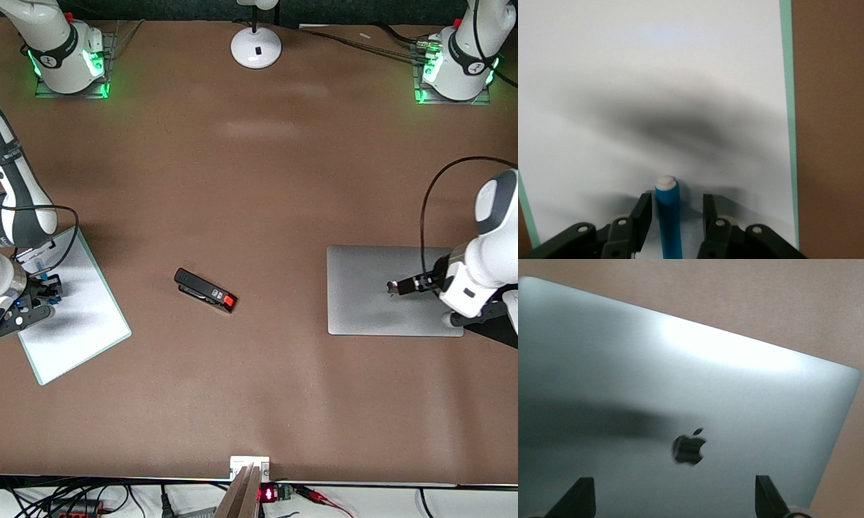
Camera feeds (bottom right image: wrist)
> The lid at 671,490 - right of the hand or not?
A: Yes
B: No
B
> After a 0.04 m push forward along its pointing axis, is the end effector still shy of the lid at 671,490?
A: Yes
B: No
A
